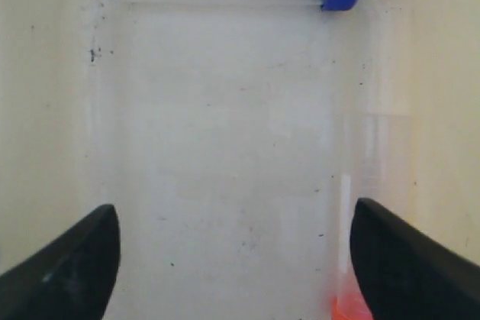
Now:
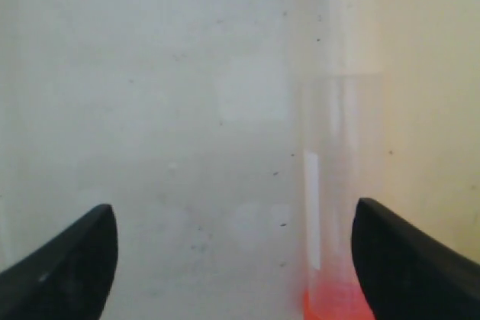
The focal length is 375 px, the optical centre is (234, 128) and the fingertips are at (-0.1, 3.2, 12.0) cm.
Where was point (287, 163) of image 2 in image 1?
[327, 183]
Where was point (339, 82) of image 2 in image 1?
[374, 119]
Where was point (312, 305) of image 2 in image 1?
[339, 304]
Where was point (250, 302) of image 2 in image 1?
[288, 298]
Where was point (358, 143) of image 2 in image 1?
[386, 171]
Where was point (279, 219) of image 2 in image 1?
[317, 230]
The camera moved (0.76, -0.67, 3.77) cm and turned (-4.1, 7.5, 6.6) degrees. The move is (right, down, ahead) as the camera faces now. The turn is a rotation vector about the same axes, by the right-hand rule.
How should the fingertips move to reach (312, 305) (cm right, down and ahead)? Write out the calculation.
In image 1: (339, 304)
Lens distortion: small
Corrected for the turn = (339, 304) rotated by (4.1, -7.5, -6.6) degrees = (302, 258)
Disparity in y = 258 − 305 = -47 px
Pixels from centre = 258 − 128 = 130 px
Depth = (focal length × move down − pixels from centre × move ahead) / disparity = (375 × (-0.67) − 130 × 3.77) / (-47) = (-251.25 − 490.1) / (-47) = -741.35 / (-47) = 15.8 cm
Right of the camera ≈ 3.2 cm
Down from the camera ≈ 7.3 cm
Offset = (right, down, depth) − fingertips = (3.2, 7.3, 15.8) − (-0.1, 3.2, 12.0) = (3.3, 4.1, 3.8) cm
Between the fingers? no
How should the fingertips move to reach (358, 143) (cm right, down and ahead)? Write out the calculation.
In image 1: (386, 171)
Lens distortion: too large to triangulate
Depth by eye ≈ 15.3 cm
Right of the camera = (x − centre x) × depth / focal length = (358 − 234) × 15.3 / 375 = 5.1 cm
Down from the camera = (y − centre y) × depth / focal length = (143 − 128) × 15.3 / 375 = 0.6 cm
Offset = (right, down, depth) − fingertips = (5.1, 0.6, 15.3) − (-0.1, 3.2, 12.0) = (5.2, -2.6, 3.3) cm
Between the fingers? no
